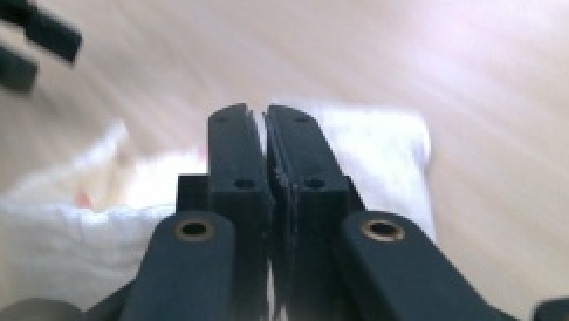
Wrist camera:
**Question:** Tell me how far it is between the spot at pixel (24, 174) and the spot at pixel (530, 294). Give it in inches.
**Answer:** 11.4 in

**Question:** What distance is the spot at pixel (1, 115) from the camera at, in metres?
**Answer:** 0.361 m

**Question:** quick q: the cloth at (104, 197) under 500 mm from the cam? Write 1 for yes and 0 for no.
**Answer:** 1

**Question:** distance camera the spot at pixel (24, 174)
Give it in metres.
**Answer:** 0.316 m

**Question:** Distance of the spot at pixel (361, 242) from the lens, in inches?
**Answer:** 2.8 in

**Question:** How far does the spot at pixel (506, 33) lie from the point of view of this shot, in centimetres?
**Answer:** 37.7 cm

